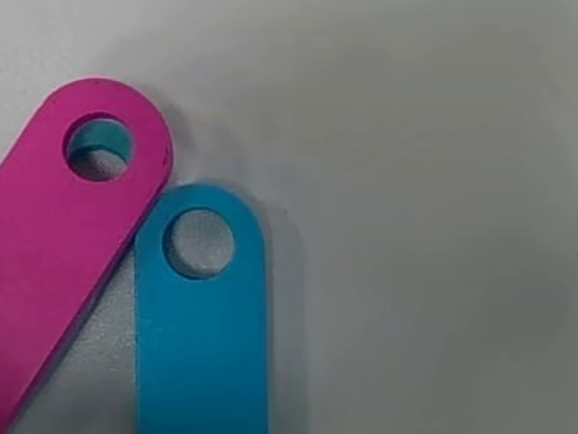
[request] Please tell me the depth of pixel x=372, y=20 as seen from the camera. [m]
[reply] 0.143 m
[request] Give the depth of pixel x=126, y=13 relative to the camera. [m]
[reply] 0.138 m
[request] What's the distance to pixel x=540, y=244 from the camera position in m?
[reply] 0.140 m
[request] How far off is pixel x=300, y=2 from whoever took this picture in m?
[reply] 0.142 m
